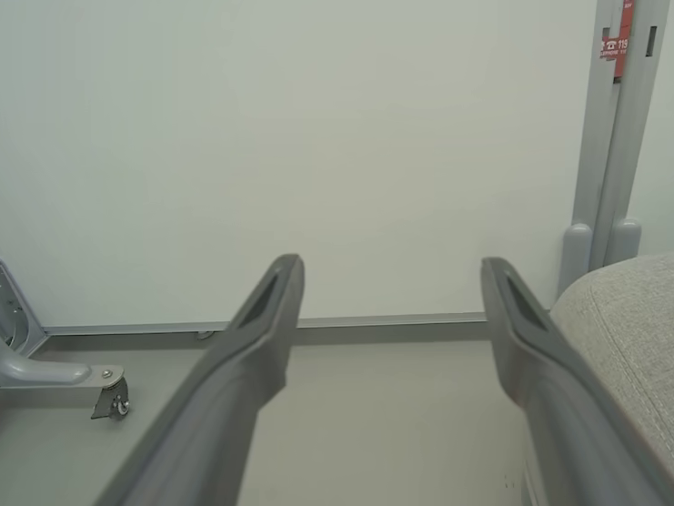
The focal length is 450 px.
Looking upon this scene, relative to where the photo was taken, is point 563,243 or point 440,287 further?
point 440,287

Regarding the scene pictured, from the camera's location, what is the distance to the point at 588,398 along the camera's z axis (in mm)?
70

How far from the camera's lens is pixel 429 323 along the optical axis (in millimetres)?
751

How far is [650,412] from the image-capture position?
262 mm

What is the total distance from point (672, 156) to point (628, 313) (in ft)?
1.213

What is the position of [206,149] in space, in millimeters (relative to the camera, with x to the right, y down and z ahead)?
(-183, -147, 643)

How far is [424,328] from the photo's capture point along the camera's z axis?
82.4 centimetres

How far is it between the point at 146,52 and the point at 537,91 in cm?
50.5

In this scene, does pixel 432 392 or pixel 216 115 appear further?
pixel 432 392

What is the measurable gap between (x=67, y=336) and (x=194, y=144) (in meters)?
0.580

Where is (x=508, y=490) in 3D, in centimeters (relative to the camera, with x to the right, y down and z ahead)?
(21.4, 29.6, 54.7)

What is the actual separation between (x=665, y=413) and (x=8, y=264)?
94.3cm

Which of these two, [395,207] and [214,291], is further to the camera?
[214,291]

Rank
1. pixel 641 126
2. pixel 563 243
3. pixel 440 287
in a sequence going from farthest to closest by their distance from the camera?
pixel 440 287, pixel 563 243, pixel 641 126

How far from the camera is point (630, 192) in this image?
58.7 centimetres

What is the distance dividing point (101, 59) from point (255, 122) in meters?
0.213

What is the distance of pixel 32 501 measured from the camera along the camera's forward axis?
0.657m

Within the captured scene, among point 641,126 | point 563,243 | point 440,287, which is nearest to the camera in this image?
point 641,126

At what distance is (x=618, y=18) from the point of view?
1.597 feet

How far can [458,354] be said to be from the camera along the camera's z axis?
757mm

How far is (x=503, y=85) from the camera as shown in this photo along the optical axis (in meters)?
0.541

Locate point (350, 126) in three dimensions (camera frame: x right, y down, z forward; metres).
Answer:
(0.019, -0.172, 0.597)

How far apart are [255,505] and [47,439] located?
1.273 ft
